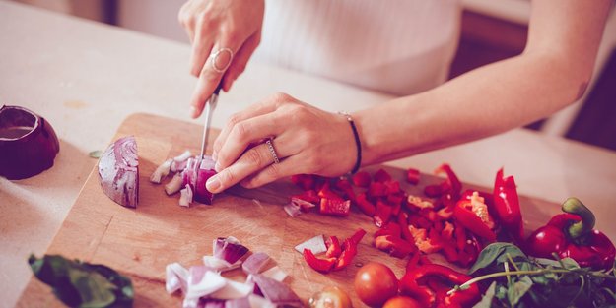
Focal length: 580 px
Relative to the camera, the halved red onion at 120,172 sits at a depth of fifty-six centimetres.
